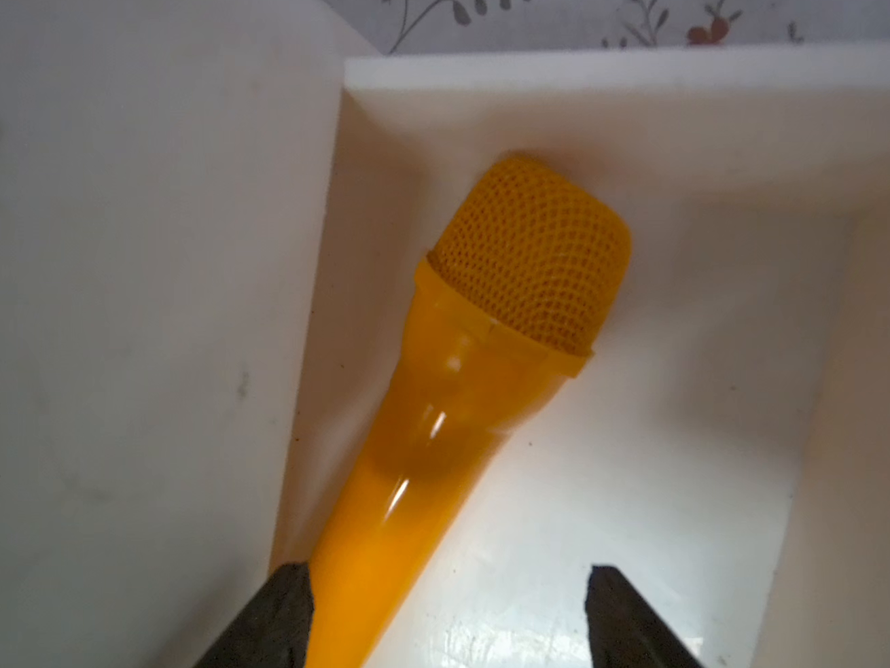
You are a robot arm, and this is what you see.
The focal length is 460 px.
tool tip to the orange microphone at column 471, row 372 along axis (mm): 27
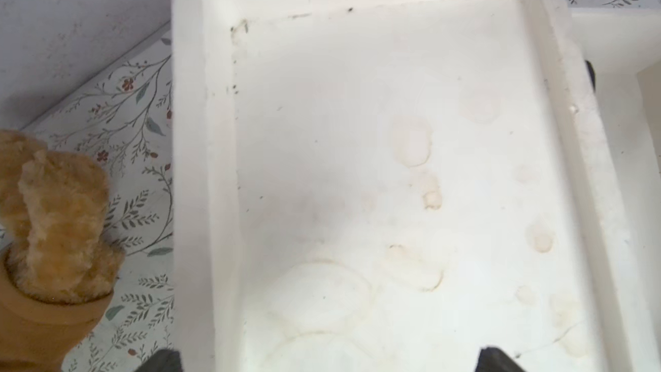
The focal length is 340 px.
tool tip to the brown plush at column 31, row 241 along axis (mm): 187
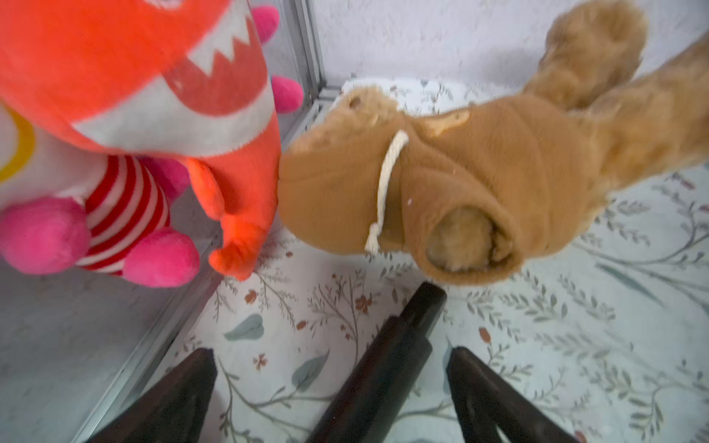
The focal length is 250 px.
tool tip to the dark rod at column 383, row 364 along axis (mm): 24
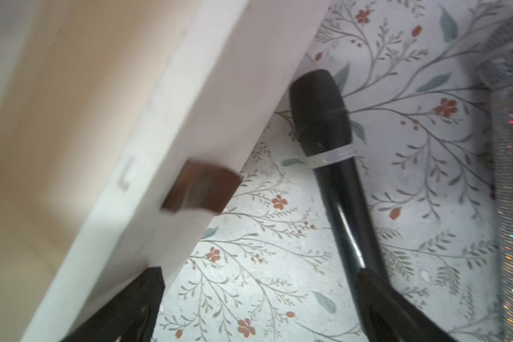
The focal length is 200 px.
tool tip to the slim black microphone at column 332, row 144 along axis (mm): 86
